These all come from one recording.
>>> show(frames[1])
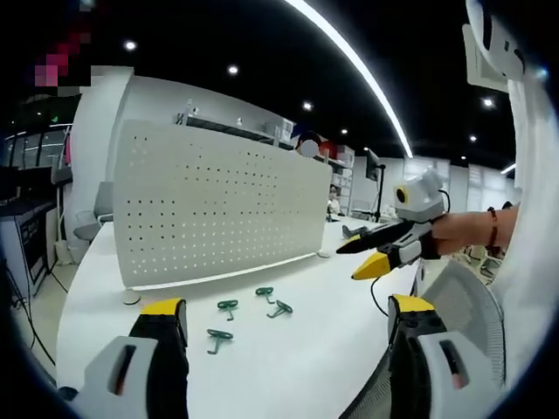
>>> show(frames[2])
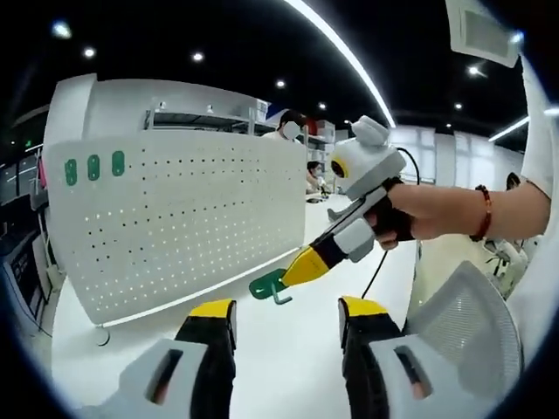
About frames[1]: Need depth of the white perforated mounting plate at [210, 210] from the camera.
16.1 inches.
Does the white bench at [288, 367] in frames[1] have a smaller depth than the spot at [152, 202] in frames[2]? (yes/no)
Yes.
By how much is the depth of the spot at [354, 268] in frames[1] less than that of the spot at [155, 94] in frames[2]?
44.6 inches.
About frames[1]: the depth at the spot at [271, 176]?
20.5 inches.
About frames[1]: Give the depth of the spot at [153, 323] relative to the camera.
2.4 inches.
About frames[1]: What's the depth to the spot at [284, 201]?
22.5 inches.
